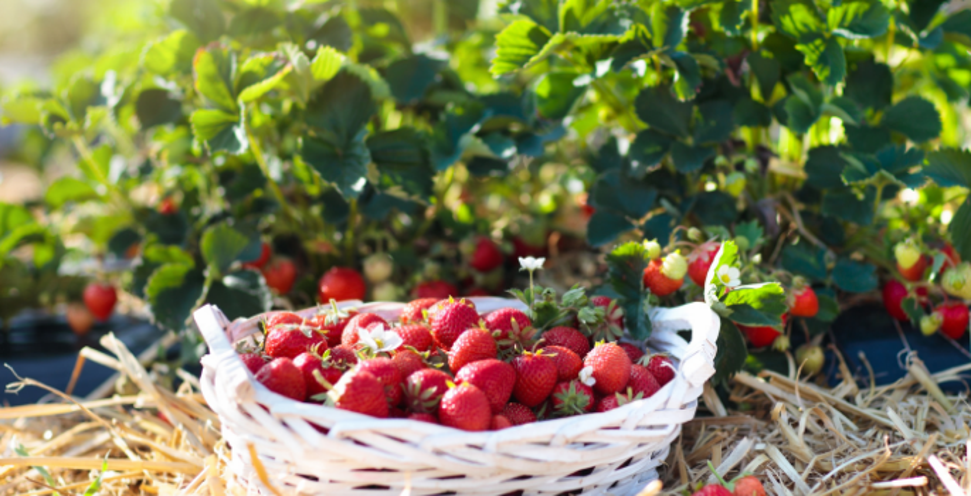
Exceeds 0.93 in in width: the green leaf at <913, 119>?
yep
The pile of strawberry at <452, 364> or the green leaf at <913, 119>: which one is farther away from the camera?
the green leaf
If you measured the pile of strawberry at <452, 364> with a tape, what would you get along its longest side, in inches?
10.8 in
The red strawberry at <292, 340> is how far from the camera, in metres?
0.578 m
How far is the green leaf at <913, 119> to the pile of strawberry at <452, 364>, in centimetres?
44.2 cm
